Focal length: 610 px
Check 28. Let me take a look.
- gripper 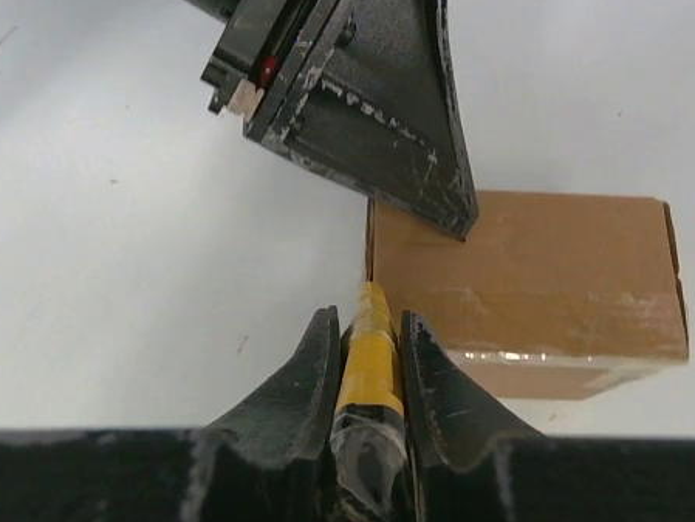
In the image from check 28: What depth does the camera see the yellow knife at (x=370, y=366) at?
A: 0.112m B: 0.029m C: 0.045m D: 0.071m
A

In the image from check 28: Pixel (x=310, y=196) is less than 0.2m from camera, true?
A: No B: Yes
A

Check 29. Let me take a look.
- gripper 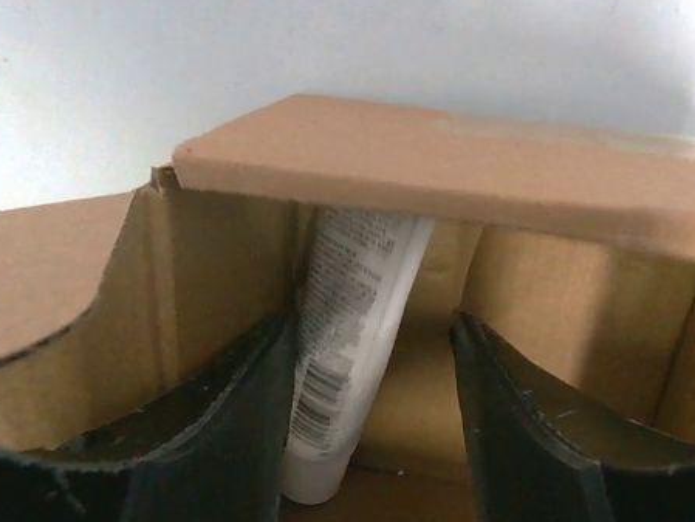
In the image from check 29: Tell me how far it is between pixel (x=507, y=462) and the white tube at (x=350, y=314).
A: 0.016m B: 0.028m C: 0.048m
C

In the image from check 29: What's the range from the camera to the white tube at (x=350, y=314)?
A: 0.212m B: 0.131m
B

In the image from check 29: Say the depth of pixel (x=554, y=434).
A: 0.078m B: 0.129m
A

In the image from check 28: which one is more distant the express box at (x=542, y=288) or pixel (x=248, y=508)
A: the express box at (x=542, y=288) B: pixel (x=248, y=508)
A

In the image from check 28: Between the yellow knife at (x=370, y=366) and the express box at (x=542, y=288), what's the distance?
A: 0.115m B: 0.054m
A

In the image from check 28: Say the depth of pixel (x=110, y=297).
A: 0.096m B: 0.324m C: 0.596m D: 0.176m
B

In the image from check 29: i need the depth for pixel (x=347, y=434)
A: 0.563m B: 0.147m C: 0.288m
B

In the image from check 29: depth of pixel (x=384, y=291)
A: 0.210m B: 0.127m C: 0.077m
B

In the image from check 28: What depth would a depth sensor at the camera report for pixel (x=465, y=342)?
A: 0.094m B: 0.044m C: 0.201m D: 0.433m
C

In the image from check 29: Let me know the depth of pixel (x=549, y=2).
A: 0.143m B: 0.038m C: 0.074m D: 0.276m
A

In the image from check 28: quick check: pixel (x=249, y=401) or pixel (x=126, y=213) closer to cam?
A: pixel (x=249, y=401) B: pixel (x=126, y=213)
A

